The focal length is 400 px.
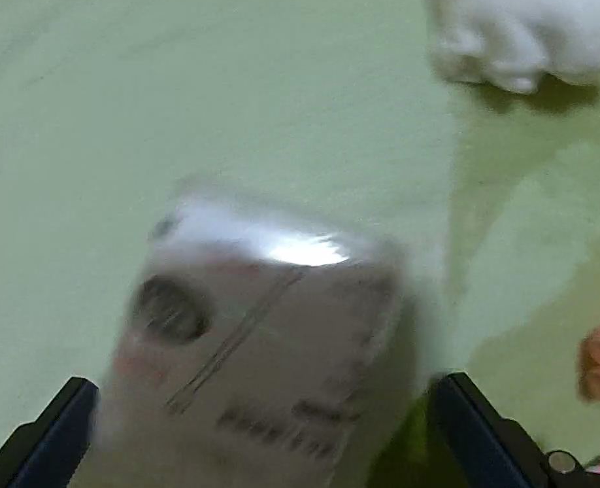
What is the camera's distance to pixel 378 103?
0.120 m

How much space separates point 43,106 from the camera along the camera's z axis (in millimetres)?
132

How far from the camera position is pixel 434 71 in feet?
0.396

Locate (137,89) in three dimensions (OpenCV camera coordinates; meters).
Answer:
(-0.057, -0.056, 0.129)

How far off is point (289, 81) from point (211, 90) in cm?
2.6

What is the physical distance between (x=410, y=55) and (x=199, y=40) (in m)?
0.074

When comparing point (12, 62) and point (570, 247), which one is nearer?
point (570, 247)

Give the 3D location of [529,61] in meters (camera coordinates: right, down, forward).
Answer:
(0.072, -0.057, 0.101)

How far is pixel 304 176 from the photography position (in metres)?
0.118

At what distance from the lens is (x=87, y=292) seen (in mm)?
117

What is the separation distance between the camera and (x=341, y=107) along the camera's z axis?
121mm

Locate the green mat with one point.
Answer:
[84,86]

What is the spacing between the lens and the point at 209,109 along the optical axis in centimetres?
12.4

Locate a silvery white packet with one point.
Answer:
[254,341]

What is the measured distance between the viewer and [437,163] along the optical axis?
0.116 meters

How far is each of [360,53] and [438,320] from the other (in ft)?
0.290

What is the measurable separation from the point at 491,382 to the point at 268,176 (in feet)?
0.297
